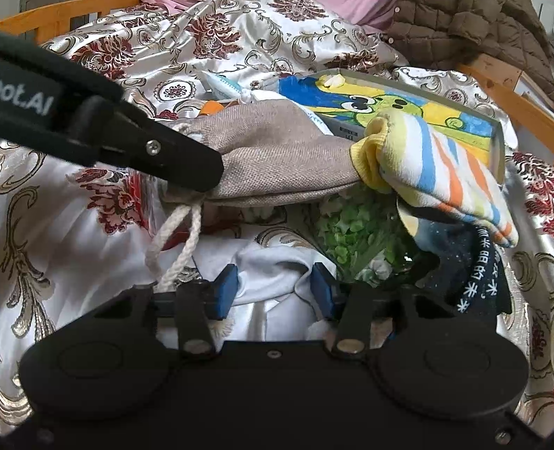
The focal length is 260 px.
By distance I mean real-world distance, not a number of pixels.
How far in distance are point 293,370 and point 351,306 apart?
3.5 cm

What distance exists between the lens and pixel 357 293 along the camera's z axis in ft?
0.292

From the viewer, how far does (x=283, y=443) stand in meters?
0.033

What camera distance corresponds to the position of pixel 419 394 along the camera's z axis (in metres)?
0.039

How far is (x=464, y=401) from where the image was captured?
3.3 cm

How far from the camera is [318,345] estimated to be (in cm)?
6.2

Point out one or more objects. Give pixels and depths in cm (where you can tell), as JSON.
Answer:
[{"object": "white cord", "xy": [176, 242]}, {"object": "dark blue sock", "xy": [479, 273]}, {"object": "green leafy packet", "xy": [354, 228]}, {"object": "bunched white cloth", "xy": [273, 273], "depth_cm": 13.9}, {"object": "beige burlap drawstring bag", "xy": [277, 151]}]

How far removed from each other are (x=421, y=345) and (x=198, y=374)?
52 millimetres

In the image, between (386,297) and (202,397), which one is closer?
(202,397)

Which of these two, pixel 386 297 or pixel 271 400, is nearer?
pixel 271 400

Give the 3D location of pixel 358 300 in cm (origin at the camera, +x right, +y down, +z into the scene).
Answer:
(2.7, 2.6, 8.4)

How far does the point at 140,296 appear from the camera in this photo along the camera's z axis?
0.267 ft

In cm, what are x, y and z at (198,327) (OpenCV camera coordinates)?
(-2.2, 2.8, 6.7)

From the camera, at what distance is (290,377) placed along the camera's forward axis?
0.161 ft

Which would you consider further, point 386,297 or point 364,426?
point 386,297

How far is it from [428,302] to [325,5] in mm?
1073

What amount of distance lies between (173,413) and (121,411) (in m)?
0.011

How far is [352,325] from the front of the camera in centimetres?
6.8
